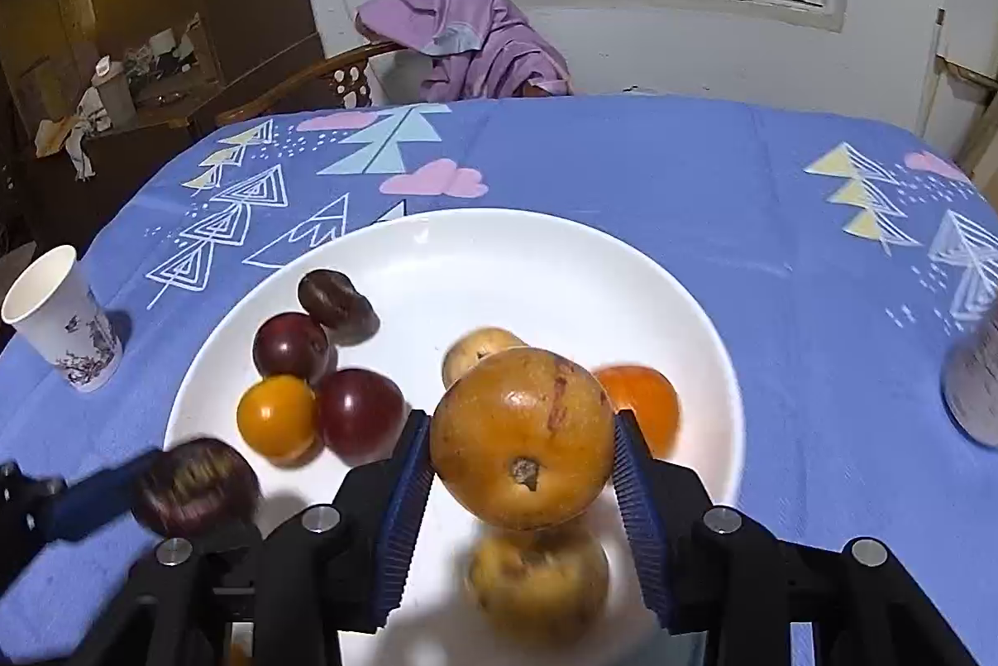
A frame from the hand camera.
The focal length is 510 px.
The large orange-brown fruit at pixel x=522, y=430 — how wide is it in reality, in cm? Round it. 4
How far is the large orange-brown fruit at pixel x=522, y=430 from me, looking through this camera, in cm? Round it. 10
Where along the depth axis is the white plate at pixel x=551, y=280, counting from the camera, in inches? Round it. 11
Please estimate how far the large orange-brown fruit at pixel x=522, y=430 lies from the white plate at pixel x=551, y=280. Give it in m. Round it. 0.17
